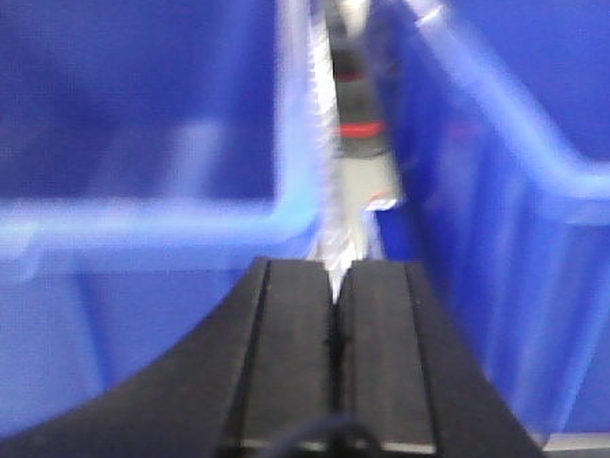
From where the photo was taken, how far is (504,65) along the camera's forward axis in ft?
2.094

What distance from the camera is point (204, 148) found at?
678mm

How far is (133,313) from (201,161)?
37.2cm

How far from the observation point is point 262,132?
70.4cm

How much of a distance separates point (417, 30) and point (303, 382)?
46.3 cm

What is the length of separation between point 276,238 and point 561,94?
1.572 feet

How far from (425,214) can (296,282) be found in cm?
43.5

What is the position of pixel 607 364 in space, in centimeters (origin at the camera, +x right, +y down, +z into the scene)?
(15.2, 6.8, 34.4)

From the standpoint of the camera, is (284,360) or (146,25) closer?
(284,360)

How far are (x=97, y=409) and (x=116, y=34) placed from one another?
64.0 cm

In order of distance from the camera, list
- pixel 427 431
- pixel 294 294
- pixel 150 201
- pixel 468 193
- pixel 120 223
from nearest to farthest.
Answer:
pixel 427 431
pixel 294 294
pixel 120 223
pixel 468 193
pixel 150 201

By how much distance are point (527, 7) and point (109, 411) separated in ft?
2.041

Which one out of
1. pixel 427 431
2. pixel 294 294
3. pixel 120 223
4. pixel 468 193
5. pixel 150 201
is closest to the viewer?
pixel 427 431

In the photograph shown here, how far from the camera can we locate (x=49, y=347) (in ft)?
1.048

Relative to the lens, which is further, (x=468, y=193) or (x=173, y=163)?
(x=173, y=163)

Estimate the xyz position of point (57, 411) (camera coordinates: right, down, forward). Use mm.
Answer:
(-124, 90, 353)

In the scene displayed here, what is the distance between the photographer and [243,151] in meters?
0.667

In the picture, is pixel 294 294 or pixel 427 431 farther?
pixel 294 294

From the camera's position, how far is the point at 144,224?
27.6 cm

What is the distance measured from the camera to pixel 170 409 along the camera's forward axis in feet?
0.243

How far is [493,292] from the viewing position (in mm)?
374

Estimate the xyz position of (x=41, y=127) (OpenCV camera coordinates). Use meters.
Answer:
(-0.276, -0.107, 0.707)

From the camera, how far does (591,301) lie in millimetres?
317
